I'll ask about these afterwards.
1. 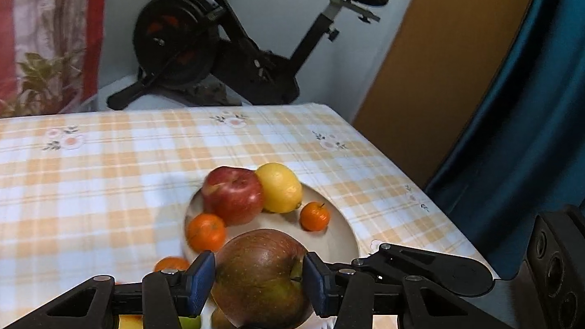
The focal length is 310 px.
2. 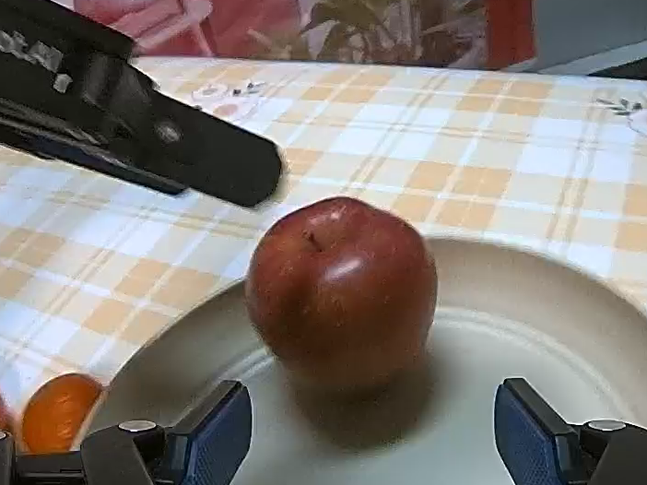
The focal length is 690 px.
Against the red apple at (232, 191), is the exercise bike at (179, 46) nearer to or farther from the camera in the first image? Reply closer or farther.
farther
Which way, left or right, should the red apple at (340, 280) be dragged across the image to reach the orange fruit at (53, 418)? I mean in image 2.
left
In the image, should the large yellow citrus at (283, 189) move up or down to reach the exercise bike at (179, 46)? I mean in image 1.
up
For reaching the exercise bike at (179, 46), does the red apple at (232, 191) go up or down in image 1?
up
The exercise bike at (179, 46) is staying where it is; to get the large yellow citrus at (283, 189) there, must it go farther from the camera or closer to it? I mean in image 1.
farther
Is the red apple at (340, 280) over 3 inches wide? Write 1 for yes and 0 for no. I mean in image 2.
0
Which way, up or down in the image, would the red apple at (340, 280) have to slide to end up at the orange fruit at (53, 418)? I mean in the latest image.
down
